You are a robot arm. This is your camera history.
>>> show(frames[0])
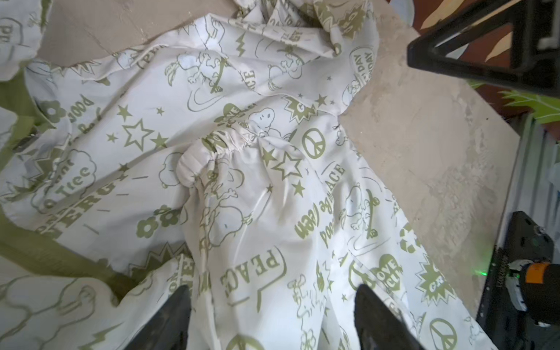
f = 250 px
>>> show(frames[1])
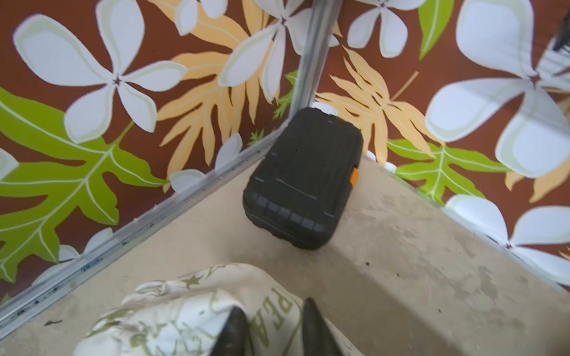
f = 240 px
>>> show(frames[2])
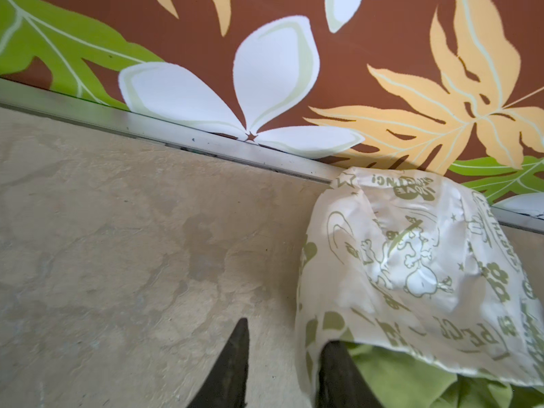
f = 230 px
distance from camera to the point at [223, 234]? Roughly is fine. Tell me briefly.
18cm from the camera.

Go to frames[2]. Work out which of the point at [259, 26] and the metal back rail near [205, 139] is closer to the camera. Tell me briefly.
Should be the point at [259, 26].

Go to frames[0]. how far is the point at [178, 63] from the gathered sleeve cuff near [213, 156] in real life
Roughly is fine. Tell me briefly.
Around 9cm.

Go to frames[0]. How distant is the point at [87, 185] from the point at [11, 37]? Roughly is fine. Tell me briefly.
13cm

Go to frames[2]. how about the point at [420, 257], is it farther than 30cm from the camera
No

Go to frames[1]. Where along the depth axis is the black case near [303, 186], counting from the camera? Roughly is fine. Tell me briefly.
The depth is 34cm.

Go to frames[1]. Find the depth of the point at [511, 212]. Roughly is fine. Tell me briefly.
Close to 42cm.

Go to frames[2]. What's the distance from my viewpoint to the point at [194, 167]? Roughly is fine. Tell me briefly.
The camera is 19cm from the point at [194, 167].

